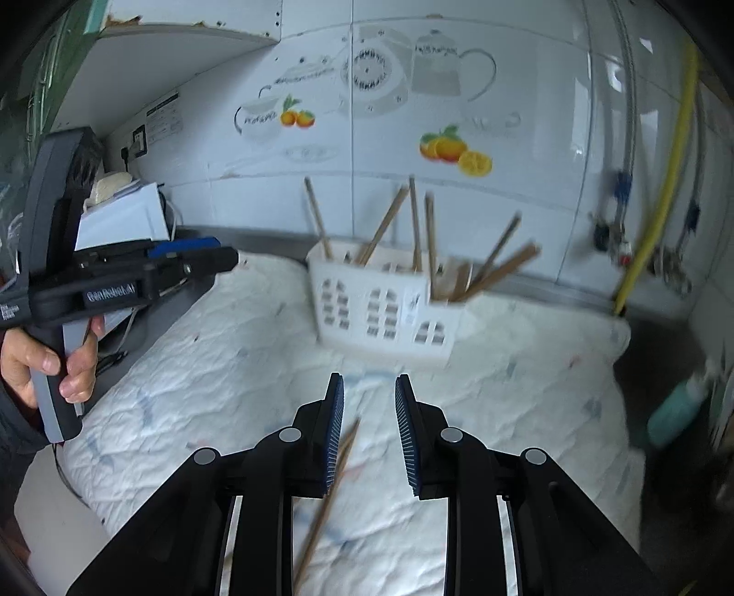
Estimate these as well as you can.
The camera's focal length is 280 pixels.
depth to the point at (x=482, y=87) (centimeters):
24.8
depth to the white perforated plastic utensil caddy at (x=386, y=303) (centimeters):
32.6
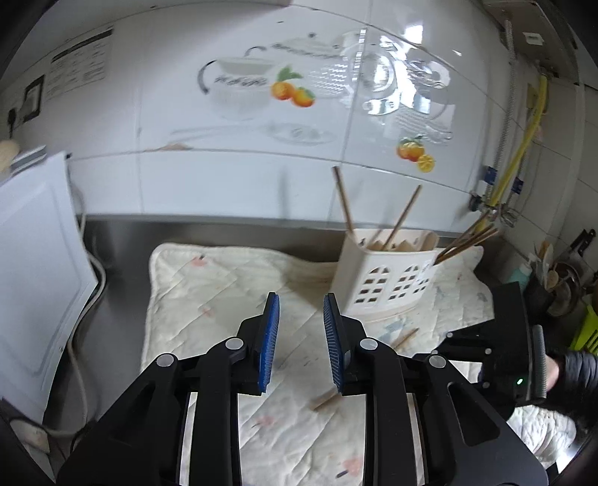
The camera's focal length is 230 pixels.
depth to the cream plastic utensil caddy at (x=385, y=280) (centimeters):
31.3
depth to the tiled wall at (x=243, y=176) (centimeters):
33.5
